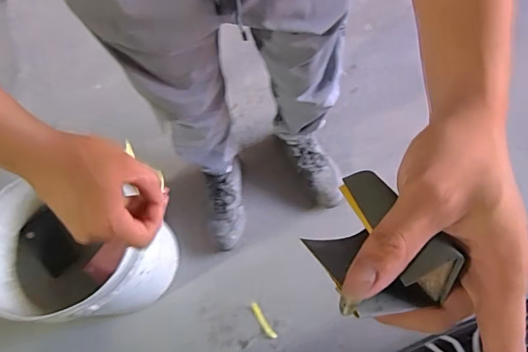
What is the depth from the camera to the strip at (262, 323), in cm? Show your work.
Edges: (251, 303), (274, 339)
Physical size parallel to the image plane ≈ 10.6 cm
Apparent size = √((274 − 251)² + (339 − 303)²) = 43 px
Focal length ≈ 440 px
Depth = focal length × physical size / apparent size = 440 × 10.6 / 43 = 108.5 cm
